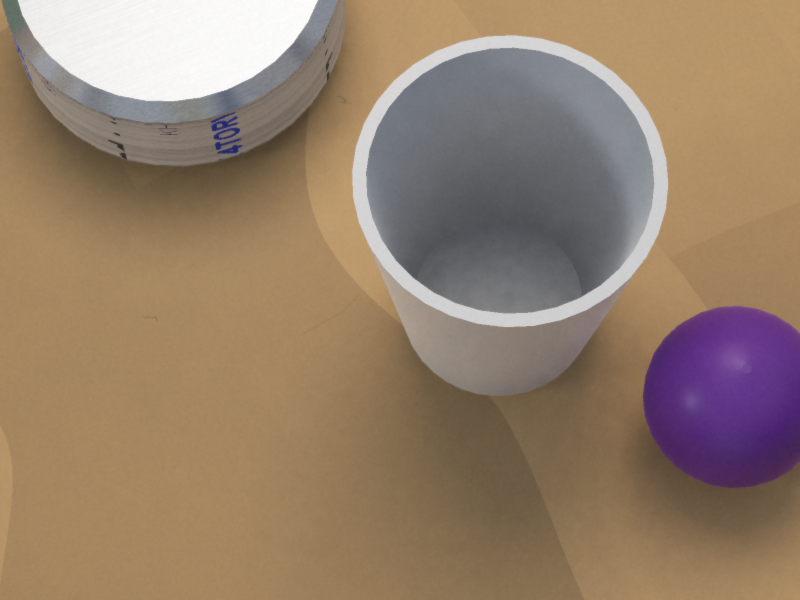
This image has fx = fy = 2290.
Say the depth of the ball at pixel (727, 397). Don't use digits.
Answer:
Fifty-two centimetres
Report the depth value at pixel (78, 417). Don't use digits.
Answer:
Fifty-six centimetres
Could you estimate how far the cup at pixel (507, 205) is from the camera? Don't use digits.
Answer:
Fifty-seven centimetres
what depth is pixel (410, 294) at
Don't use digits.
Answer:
Forty-nine centimetres
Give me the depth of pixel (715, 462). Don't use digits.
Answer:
Fifty-three centimetres
